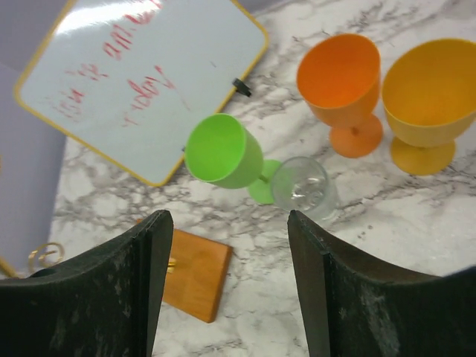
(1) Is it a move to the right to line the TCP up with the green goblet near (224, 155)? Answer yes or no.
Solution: No
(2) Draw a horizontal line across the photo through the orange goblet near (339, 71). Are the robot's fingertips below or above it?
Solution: Below
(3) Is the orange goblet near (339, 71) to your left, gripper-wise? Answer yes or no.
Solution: No
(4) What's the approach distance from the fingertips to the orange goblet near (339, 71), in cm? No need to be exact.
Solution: 22
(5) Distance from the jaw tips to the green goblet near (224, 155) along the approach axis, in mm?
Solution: 189
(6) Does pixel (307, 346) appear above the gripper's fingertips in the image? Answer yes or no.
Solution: No
